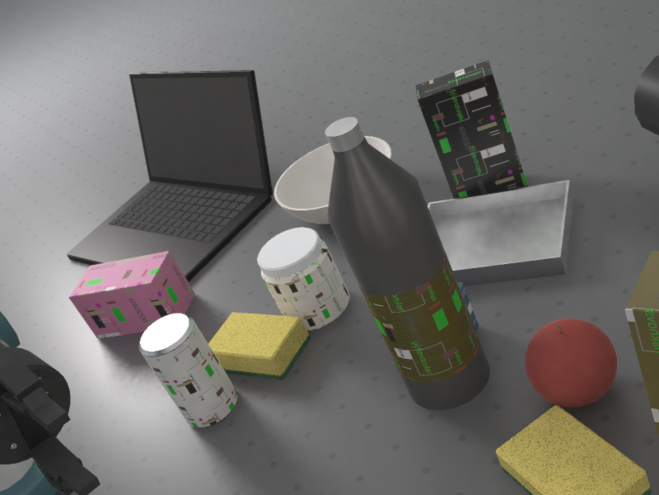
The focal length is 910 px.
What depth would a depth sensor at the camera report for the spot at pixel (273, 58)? About 188 cm
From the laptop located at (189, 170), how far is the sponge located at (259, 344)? About 53 cm
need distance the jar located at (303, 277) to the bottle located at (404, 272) About 25 cm
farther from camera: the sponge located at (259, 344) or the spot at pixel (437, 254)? The sponge located at (259, 344)
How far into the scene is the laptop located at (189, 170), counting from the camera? About 150 cm
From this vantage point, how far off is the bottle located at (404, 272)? About 82 cm
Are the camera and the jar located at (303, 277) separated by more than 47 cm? Yep
